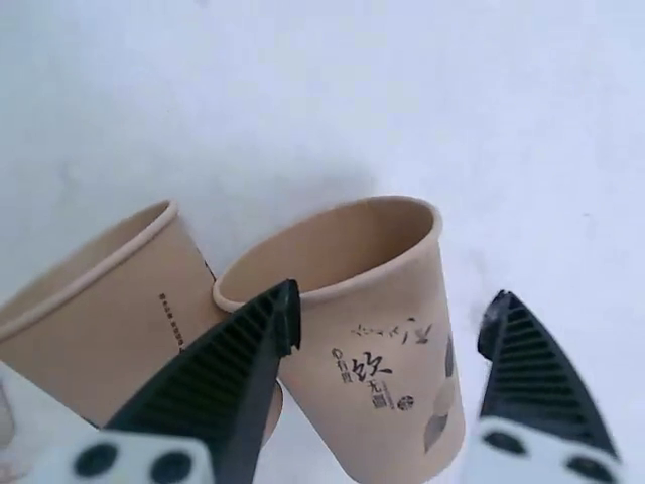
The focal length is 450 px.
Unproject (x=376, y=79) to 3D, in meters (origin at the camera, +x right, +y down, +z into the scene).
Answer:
(0.017, -0.062, 0.173)

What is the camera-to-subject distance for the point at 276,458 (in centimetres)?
22.4

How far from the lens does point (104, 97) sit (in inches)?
6.91

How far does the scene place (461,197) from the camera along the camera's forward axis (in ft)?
0.61

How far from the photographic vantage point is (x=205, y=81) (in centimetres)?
17.4

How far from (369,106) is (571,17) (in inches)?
3.13

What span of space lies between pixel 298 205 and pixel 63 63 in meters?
0.10

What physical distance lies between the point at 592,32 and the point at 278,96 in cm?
11.8

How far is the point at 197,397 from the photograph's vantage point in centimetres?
9.2

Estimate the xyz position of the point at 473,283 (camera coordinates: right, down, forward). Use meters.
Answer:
(0.061, 0.018, 0.196)

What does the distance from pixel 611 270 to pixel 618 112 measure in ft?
0.21

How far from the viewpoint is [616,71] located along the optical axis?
0.561ft

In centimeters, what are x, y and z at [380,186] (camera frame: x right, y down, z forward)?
(1.9, -2.3, 18.4)

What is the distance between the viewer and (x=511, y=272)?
194 mm

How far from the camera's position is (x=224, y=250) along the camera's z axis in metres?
0.19

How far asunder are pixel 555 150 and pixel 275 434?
0.584 feet

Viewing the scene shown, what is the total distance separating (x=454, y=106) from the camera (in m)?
0.18

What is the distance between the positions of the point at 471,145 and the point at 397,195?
34 millimetres
